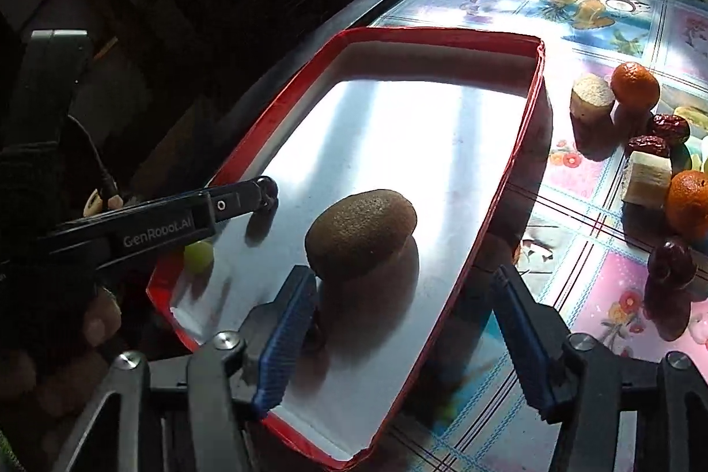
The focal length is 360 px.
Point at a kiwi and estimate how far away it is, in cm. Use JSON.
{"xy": [363, 229], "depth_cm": 17.0}
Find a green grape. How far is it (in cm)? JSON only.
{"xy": [199, 255], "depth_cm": 22.5}
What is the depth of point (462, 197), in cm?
20.7
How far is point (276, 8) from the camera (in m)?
1.374
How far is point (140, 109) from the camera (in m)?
1.520
